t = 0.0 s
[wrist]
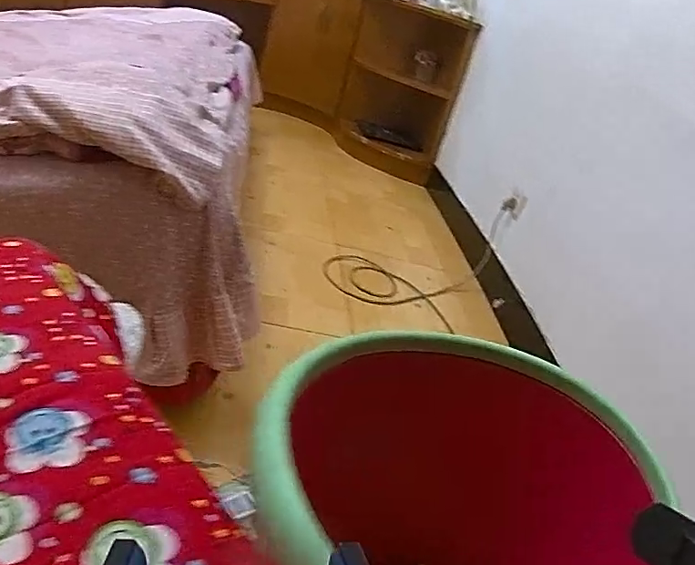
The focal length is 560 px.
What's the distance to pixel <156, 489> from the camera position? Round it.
roughly 21 centimeters
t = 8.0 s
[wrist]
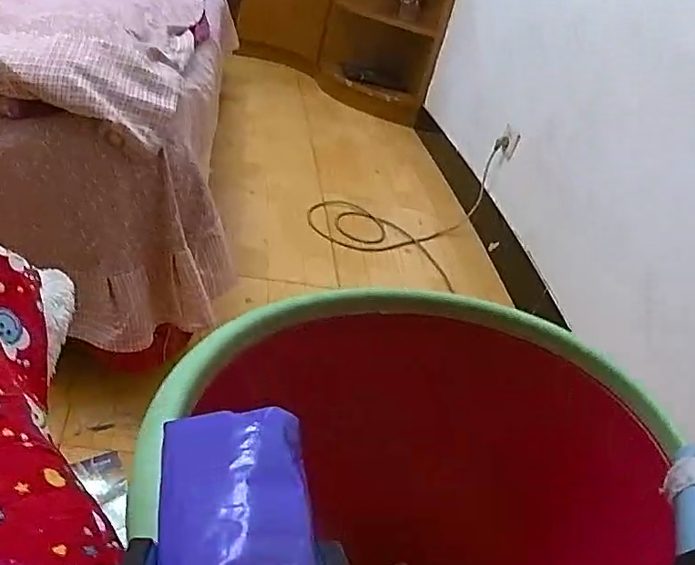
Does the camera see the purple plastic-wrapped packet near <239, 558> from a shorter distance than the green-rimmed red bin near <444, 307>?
yes
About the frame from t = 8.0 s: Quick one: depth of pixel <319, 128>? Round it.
roughly 213 centimeters
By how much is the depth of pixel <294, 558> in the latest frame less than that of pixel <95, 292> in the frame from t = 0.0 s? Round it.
33 centimeters
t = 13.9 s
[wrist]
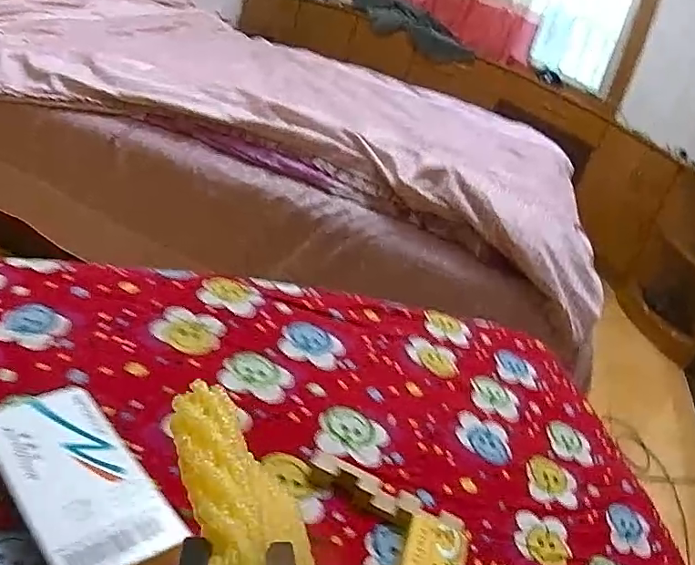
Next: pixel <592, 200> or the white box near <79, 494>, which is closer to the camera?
the white box near <79, 494>
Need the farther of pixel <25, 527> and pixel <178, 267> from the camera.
pixel <178, 267>
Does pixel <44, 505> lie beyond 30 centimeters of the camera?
no
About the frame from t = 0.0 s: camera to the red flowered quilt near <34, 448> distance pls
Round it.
roughly 21 centimeters
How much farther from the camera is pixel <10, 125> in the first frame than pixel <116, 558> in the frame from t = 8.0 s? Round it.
53 centimeters
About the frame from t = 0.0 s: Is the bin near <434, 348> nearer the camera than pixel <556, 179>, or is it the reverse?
the bin near <434, 348>
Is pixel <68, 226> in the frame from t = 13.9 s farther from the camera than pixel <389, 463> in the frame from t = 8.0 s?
yes
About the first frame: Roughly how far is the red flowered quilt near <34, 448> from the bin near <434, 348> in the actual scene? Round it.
roughly 25 centimeters
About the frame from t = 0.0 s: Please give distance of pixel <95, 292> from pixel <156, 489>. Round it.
roughly 27 centimeters
